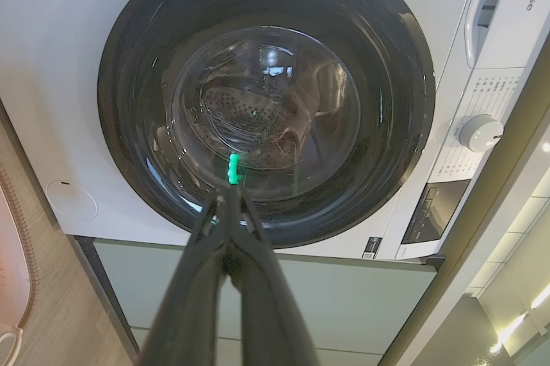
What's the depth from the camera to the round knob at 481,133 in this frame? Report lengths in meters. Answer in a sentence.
The round knob at 481,133 lies at roughly 0.422 meters from the camera.
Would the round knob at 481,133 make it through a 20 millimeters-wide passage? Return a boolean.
false
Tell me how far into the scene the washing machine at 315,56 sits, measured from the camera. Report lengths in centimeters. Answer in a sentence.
The washing machine at 315,56 has a depth from the camera of 42.5 centimeters.
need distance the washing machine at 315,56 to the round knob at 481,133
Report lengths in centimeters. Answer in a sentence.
The straight-line distance between the washing machine at 315,56 and the round knob at 481,133 is 25.1 centimeters.
